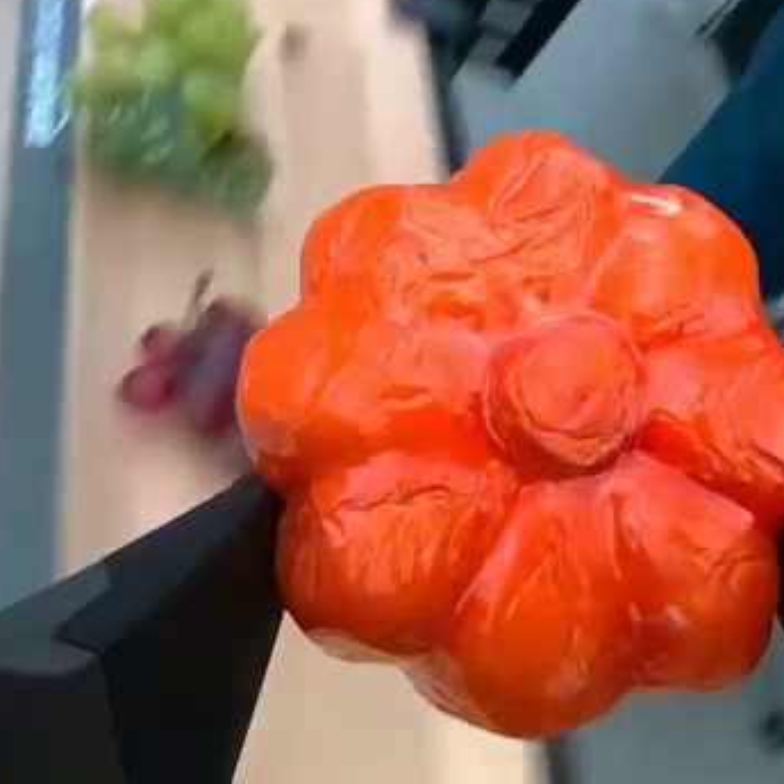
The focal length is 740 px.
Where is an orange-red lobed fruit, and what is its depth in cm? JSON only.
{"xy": [532, 421], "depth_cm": 8.1}
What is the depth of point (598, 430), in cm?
8.2
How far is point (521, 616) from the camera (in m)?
0.080
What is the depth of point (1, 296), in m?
0.282
